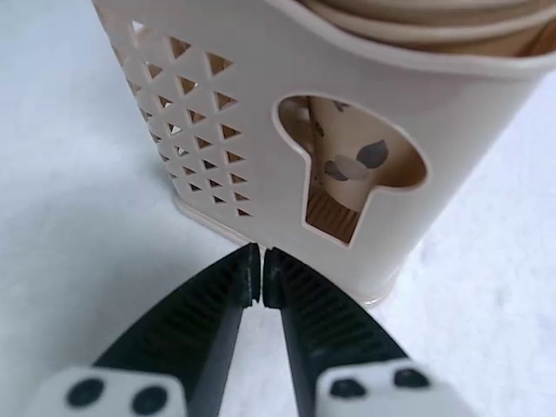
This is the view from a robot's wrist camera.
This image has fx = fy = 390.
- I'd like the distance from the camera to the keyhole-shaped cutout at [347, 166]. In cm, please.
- 13.5 centimetres
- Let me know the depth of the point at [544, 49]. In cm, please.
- 8.6 centimetres
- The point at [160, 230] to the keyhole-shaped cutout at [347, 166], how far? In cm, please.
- 14.0 centimetres
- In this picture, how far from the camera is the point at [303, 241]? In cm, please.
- 18.8 centimetres
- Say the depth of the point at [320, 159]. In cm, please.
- 14.7 centimetres
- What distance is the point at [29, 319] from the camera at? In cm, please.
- 20.9 centimetres
